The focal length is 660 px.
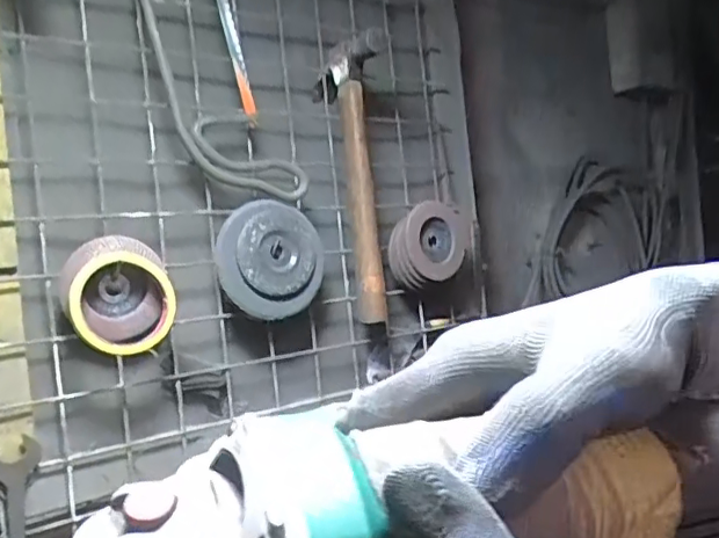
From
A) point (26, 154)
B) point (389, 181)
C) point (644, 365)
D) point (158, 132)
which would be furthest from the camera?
point (389, 181)

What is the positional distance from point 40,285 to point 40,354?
6.1cm

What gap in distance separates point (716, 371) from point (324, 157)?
534 mm

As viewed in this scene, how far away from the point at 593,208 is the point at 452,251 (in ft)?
1.417

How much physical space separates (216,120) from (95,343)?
0.833ft

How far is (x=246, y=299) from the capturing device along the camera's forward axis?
665 mm

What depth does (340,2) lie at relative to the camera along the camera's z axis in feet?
2.573

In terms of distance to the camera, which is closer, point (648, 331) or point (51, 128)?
point (648, 331)

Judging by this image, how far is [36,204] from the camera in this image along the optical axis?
59.4 cm

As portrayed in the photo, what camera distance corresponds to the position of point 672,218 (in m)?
1.333

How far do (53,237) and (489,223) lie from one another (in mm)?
600

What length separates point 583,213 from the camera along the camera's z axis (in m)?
1.110

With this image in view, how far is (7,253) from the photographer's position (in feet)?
1.886

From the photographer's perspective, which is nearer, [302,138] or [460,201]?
[302,138]

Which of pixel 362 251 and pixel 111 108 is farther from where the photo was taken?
pixel 362 251

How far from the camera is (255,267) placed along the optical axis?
0.669 m

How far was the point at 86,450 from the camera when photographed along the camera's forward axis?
60.6 cm

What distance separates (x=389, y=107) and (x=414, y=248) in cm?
18.3

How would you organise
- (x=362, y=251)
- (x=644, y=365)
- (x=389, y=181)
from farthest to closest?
(x=389, y=181), (x=362, y=251), (x=644, y=365)

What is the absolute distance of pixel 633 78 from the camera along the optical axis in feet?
3.574

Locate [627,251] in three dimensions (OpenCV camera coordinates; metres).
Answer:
(0.501, -0.034, 1.228)

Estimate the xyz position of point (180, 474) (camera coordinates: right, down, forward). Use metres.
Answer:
(-0.060, 0.069, 0.222)

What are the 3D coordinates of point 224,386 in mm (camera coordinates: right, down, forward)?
(-139, 121, 678)
